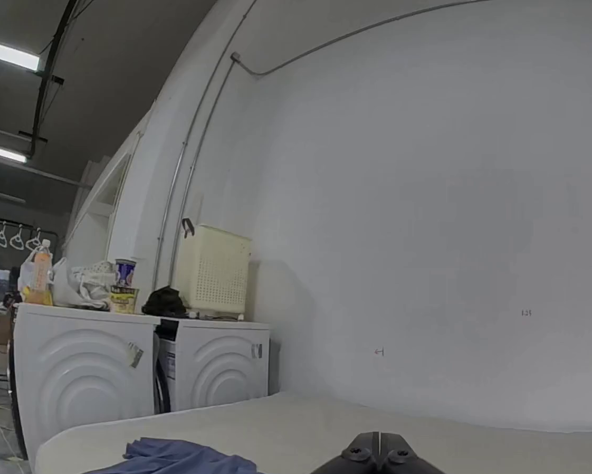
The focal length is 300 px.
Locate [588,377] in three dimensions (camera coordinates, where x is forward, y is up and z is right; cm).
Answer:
(62.4, -46.4, 104.3)

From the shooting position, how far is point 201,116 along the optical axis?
7.896ft

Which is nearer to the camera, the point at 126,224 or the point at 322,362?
the point at 322,362

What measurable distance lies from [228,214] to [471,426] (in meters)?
2.18

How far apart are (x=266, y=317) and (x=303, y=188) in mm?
824

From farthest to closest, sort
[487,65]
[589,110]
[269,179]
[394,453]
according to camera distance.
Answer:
[269,179], [487,65], [589,110], [394,453]

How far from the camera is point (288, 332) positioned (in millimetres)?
1652

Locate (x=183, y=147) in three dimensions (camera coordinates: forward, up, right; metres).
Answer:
(2.272, 0.718, -0.899)

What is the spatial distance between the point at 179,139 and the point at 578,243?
2581 mm

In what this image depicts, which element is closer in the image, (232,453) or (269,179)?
(232,453)

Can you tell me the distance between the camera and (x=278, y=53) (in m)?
2.62

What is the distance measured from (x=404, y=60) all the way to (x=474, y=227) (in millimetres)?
1290

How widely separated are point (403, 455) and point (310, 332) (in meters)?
1.54

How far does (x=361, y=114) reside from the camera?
179.1cm

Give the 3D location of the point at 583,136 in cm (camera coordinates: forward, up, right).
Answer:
(88.8, 56.3, 121.8)

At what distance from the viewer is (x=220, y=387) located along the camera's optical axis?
4.094 feet

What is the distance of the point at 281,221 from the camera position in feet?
6.39

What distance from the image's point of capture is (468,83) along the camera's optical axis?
4.476ft

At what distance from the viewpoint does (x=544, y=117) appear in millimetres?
1037

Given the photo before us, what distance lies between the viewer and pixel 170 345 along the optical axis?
114.4 cm

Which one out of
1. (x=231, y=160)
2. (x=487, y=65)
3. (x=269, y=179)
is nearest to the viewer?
(x=487, y=65)

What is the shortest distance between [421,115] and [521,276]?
40.18 inches

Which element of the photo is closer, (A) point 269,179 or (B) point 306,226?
(B) point 306,226
